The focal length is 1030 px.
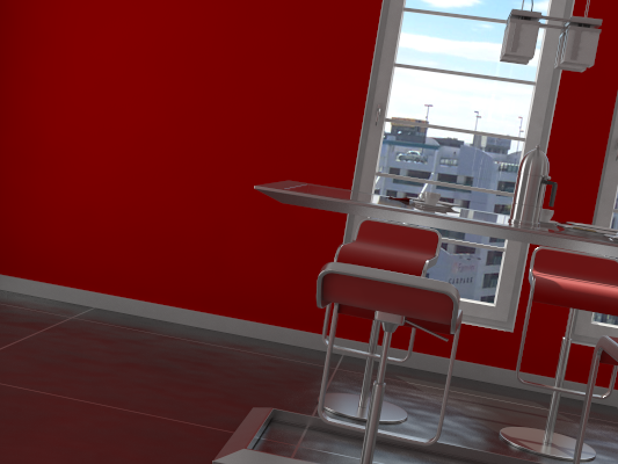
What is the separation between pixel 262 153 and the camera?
19.3ft

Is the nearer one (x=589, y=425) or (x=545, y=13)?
(x=589, y=425)

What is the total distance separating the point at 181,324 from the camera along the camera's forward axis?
5.99 metres

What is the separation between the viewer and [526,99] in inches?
228

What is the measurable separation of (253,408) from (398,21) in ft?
8.28

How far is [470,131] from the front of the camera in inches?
230

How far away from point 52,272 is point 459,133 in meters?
2.52

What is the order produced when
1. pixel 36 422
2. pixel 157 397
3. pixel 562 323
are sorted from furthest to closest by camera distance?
pixel 562 323 → pixel 157 397 → pixel 36 422

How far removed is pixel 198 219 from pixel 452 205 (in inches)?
88.9

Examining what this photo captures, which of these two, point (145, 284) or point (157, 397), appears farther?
point (145, 284)

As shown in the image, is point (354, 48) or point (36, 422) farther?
point (354, 48)

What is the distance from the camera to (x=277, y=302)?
233 inches

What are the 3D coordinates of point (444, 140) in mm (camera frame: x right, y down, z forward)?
(756, -510, 5868)

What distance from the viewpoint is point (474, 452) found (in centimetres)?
422

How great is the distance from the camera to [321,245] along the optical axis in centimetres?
587

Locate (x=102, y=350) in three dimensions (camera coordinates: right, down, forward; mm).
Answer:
(-1021, 589, 5019)

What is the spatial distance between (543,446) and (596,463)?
229mm

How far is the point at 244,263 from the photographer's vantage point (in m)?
5.93

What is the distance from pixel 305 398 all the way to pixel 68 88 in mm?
2463

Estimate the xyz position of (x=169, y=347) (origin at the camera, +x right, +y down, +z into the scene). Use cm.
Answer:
(-73, 61, 534)

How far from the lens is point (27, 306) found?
5.76 metres

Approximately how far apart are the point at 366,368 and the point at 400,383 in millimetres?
739

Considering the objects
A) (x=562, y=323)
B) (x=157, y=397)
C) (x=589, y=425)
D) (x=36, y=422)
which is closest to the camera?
(x=36, y=422)
